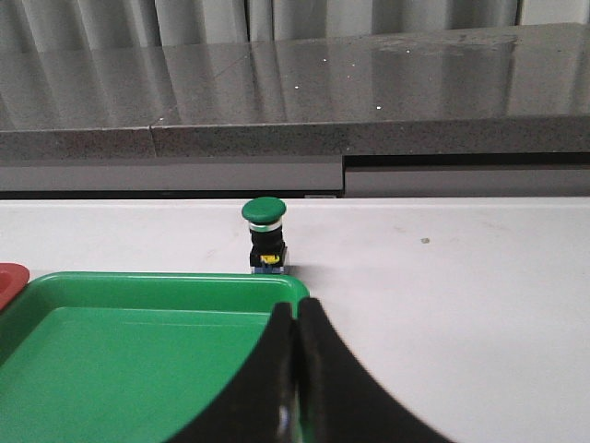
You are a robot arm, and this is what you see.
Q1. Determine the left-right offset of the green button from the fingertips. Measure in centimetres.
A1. left 2.9

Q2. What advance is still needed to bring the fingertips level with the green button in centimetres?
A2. 26.1

